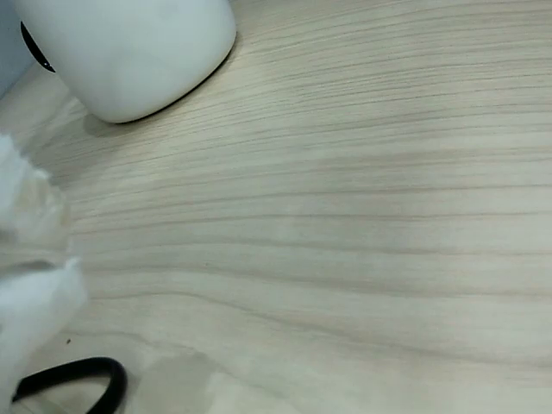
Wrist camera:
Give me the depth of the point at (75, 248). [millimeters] 157 mm
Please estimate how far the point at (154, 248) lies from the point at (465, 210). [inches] 3.3 in
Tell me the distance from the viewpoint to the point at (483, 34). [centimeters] 14.6 cm
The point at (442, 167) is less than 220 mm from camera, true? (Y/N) Y
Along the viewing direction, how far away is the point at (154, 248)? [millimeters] 138 mm
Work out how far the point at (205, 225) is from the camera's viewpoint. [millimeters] 135 mm
